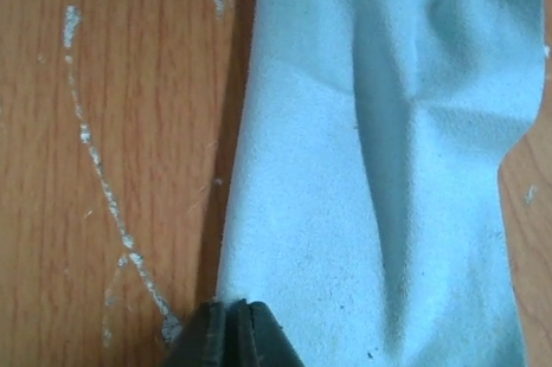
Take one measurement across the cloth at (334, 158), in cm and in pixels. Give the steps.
Real size ≈ 6.5 cm
Edges: (236, 154), (498, 166)
Size in the image = √((498 - 236)² + (166 - 154)²) = 262 px
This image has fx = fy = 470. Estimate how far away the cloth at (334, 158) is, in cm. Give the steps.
Depth = focal length · real size / size in the image = 470 · 6.5 / 262 = 11.7 cm
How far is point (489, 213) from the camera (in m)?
0.111
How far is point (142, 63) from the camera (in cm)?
10.8
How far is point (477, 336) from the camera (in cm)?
10.3
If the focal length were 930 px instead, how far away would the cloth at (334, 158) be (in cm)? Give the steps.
Depth = focal length · real size / size in the image = 930 · 6.5 / 262 = 23.1 cm
